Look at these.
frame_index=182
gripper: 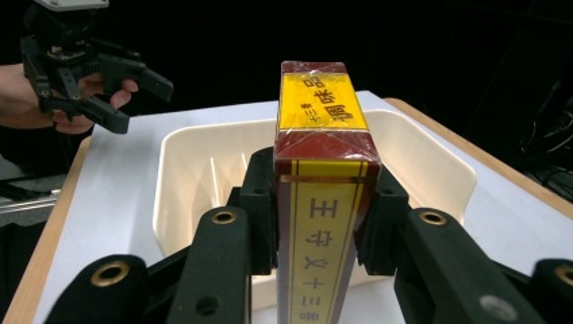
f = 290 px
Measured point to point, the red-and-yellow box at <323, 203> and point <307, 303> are 4.6 cm apart.
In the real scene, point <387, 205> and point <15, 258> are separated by 42.4 cm, point to point.
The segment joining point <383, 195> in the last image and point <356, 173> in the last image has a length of 1.1 cm.
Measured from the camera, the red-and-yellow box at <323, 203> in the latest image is 7.2 cm away.
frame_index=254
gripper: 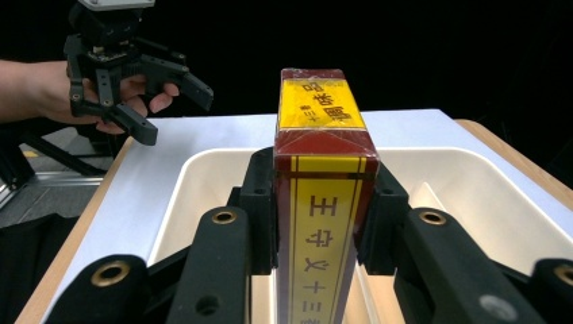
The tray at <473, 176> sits 23.8 cm from the camera.
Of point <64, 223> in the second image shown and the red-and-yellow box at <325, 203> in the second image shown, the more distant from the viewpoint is point <64, 223> in the second image shown.
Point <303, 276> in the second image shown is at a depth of 9.1 cm.
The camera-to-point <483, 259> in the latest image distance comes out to 5.5 cm.
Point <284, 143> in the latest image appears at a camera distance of 7.0 cm.
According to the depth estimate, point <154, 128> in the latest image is 25.9 cm from the camera.
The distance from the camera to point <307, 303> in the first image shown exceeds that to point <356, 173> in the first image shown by 3.3 cm.
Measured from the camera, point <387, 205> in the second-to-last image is 7.2 cm away.
